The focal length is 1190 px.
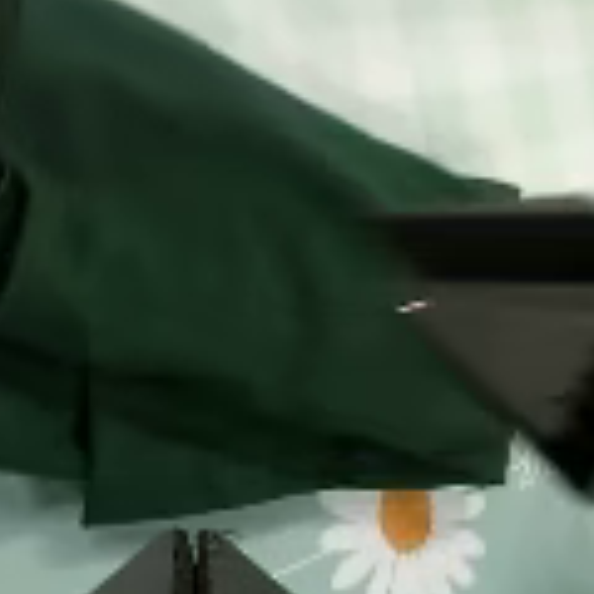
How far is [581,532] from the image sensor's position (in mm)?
692

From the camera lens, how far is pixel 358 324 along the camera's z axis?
0.572m

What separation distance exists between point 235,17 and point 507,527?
1.003 feet

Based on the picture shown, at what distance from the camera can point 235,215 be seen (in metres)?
0.537

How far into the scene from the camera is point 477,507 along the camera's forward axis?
63.9cm

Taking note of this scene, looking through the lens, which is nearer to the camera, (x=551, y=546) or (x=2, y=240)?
(x=2, y=240)

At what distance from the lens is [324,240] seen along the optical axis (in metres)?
0.567

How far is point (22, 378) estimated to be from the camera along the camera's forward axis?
18.44 inches

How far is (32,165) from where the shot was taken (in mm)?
466

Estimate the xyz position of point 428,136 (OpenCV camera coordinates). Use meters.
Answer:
(0.069, -0.085, 0.649)

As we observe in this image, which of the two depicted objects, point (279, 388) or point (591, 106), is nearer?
point (279, 388)

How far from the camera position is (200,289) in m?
0.512

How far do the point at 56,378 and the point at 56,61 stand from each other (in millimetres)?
127

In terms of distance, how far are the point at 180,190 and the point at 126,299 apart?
6.2 centimetres

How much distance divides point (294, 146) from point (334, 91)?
0.066 meters

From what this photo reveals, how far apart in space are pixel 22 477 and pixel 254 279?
14.0cm

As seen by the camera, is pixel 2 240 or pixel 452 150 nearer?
pixel 2 240

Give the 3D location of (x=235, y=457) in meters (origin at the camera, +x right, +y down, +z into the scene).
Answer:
(-0.028, 0.073, 0.534)

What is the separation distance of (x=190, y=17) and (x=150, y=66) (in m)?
0.058

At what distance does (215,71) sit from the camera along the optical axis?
536 mm

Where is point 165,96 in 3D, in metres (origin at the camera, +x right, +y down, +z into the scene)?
(-0.056, -0.085, 0.508)
